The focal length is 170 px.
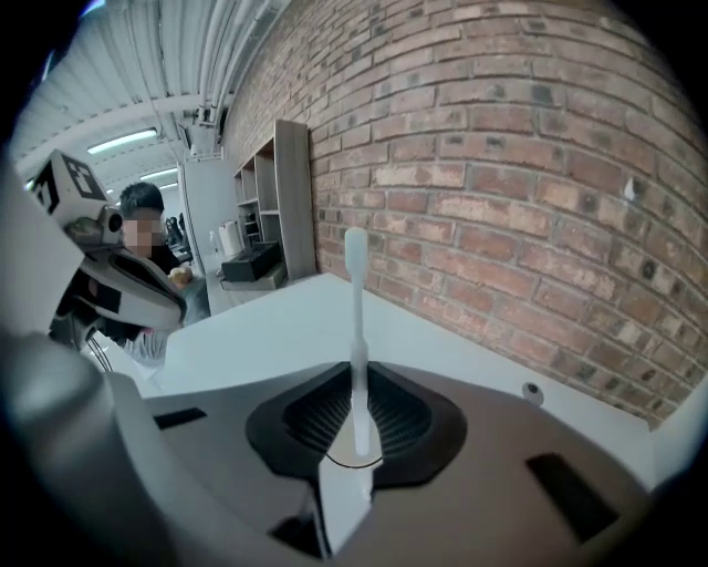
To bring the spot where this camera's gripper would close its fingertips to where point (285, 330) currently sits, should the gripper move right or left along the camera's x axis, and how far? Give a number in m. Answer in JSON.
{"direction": "left", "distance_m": 0.172}

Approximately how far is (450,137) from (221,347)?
670mm

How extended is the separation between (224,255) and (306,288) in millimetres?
893

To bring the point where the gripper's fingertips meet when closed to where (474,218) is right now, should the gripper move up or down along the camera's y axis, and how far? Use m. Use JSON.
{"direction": "up", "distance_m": 0.175}

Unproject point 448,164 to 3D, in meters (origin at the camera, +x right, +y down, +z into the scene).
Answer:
(0.175, -0.230, 0.263)

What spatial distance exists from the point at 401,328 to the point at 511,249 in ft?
0.960

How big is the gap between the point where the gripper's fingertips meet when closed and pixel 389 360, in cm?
24.8

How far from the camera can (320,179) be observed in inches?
21.23

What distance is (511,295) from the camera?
0.851ft

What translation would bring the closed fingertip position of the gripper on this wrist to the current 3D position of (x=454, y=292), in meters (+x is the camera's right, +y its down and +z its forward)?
(0.222, -0.031, 0.241)

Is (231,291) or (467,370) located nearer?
(467,370)

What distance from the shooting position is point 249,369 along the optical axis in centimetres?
28.6

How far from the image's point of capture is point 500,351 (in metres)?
0.298

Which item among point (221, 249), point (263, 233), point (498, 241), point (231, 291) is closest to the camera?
point (498, 241)

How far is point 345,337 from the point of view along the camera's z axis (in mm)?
377

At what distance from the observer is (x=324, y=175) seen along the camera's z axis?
0.515 m

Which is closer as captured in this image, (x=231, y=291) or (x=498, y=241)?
(x=498, y=241)

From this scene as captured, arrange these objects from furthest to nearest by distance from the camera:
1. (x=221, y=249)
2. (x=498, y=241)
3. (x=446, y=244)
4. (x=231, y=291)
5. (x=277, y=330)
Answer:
1. (x=221, y=249)
2. (x=231, y=291)
3. (x=277, y=330)
4. (x=446, y=244)
5. (x=498, y=241)

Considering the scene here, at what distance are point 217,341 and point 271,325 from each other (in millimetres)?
148

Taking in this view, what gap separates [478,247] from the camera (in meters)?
0.283

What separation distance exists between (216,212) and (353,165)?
147.4 centimetres

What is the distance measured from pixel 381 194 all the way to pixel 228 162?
1612 millimetres

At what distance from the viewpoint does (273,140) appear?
42.2 cm

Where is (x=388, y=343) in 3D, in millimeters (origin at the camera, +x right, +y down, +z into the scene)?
(68, 136, 360)

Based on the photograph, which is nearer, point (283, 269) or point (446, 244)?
point (446, 244)

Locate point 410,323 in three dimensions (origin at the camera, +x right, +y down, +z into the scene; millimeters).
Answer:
(135, 105, 414)

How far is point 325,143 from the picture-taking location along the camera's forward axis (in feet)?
1.503
